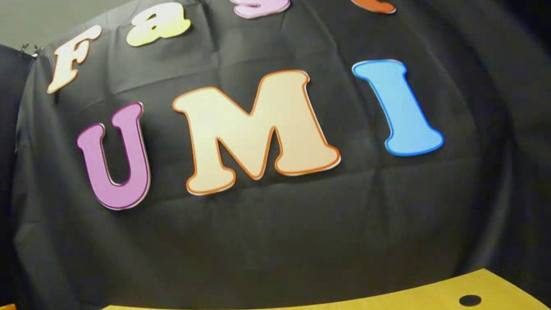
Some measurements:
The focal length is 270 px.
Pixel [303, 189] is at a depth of 0.619 metres.
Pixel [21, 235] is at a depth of 0.616 metres.
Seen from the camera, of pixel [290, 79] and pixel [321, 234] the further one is pixel [290, 79].
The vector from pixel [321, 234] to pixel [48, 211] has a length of 0.886 metres.
